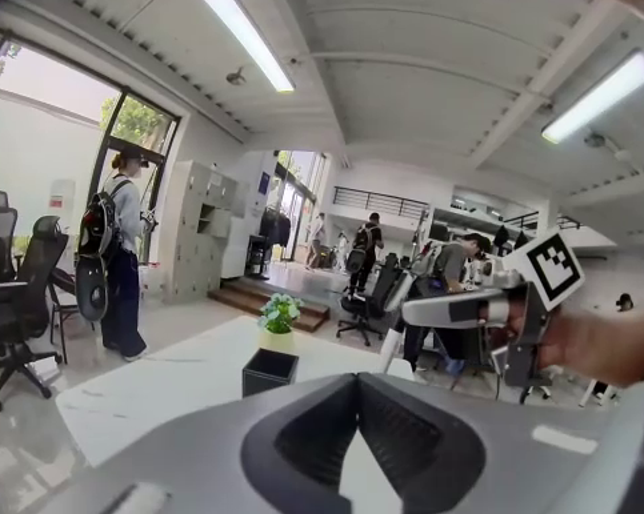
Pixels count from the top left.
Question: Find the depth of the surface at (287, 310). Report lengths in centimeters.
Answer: ~57.1 centimeters

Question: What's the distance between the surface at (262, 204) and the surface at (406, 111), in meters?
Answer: ~3.431 meters

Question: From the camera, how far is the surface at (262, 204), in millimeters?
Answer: ~4501 millimeters

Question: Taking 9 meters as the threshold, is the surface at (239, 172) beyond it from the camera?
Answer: no

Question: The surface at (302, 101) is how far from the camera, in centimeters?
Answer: ~235.8 centimeters

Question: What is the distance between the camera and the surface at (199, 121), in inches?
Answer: ~101.4 inches

